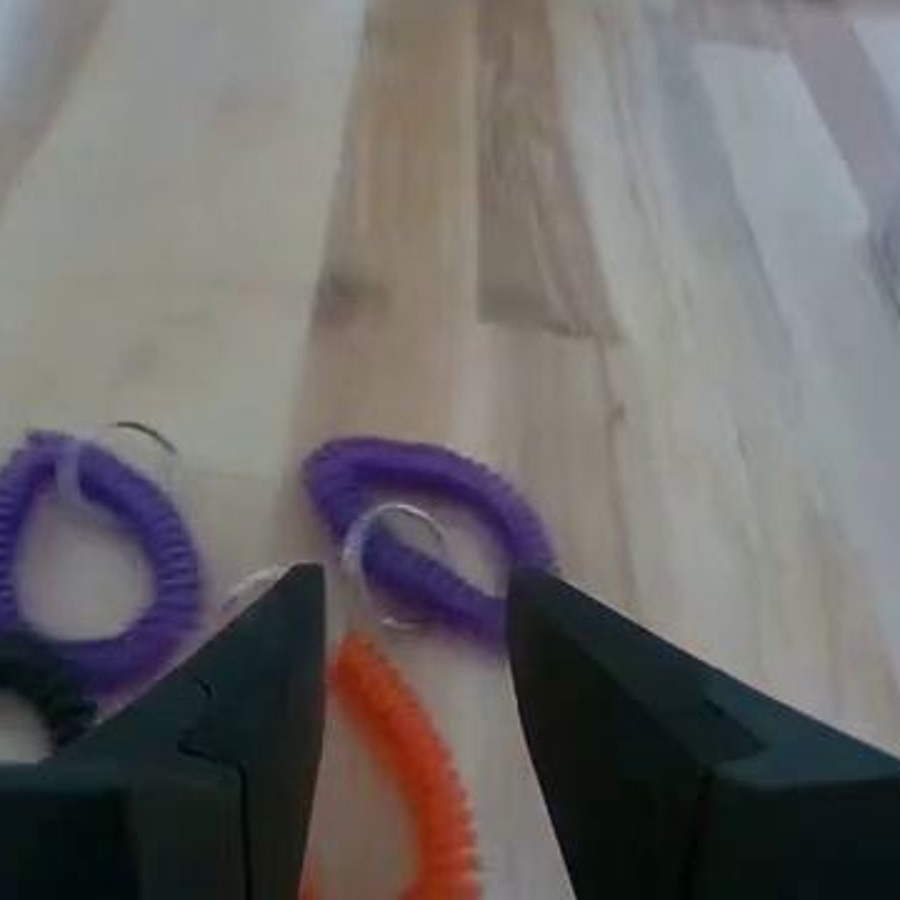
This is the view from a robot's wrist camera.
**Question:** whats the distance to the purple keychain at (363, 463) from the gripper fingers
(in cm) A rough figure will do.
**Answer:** about 7 cm

